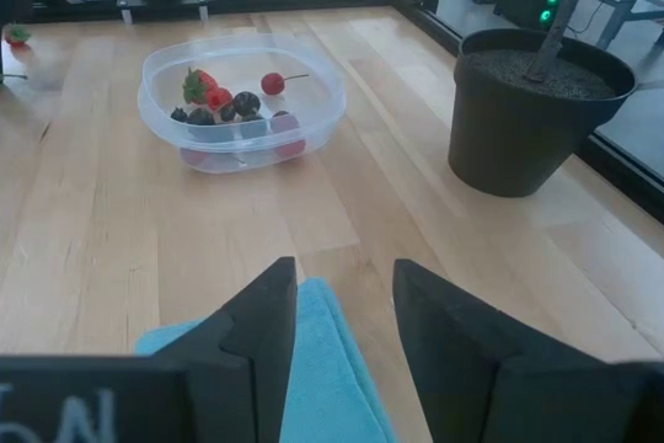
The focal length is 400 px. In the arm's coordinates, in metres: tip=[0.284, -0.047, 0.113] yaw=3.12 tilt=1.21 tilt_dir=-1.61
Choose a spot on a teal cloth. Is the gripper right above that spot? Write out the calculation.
Teal cloth: pixel (335, 412)
Going straight down, the gripper lands at: (324, 434)
Error right in the picture ≈ 0.005 m
Error up in the picture ≈ 0.009 m
Picture right, in the arm's axes = (cos(yaw), sin(yaw)) = (cos(3.12), sin(3.12)) = (-1.000, 0.022)
Picture up, in the arm's axes = (-sin(yaw), cos(yaw)) = (-0.022, -1.000)
Move = error right · picture right + error up · picture up = 0.005 · (-1.000, 0.022) + 0.009 · (-0.022, -1.000) = (-0.005, -0.009) m
New position = tip + move = (0.284, -0.047) + (-0.005, -0.009) = (0.279, -0.056) m
Distance to move = √((-0.005)² + (-0.009)²) = 0.010 m
Lined up (within 0.02 m)? 0.010 < 0.02, so yes
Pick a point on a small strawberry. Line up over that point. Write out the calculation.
Small strawberry: pixel (201, 84)
Going straight down, the gripper lands at: (324, 434)
Error right in the picture ≈ -0.108 m
Error up in the picture ≈ 0.299 m
Picture right, in the arm's axes = (cos(yaw), sin(yaw)) = (cos(3.12), sin(3.12)) = (-1.000, 0.022)
Picture up, in the arm's axes = (-sin(yaw), cos(yaw)) = (-0.022, -1.000)
Move = error right · picture right + error up · picture up = -0.108 · (-1.000, 0.022) + 0.299 · (-0.022, -1.000) = (0.101, -0.301) m
New position = tip + move = (0.284, -0.047) + (0.101, -0.301) = (0.385, -0.348) m
Distance to move = √(0.101² + (-0.301)²) = 0.317 m
Already lined up (within 0.02 m)? 0.317 ≥ 0.02, so no
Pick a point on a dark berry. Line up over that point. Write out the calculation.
Dark berry: pixel (245, 102)
Going straight down, the gripper lands at: (324, 434)
Error right in the picture ≈ -0.066 m
Error up in the picture ≈ 0.282 m
Picture right, in the arm's axes = (cos(yaw), sin(yaw)) = (cos(3.12), sin(3.12)) = (-1.000, 0.022)
Picture up, in the arm's axes = (-sin(yaw), cos(yaw)) = (-0.022, -1.000)
Move = error right · picture right + error up · picture up = -0.066 · (-1.000, 0.022) + 0.282 · (-0.022, -1.000) = (0.060, -0.283) m
New position = tip + move = (0.284, -0.047) + (0.060, -0.283) = (0.344, -0.330) m
Distance to move = √(0.060² + (-0.283)²) = 0.289 m
Already lined up (within 0.02 m)? 0.289 ≥ 0.02, so no
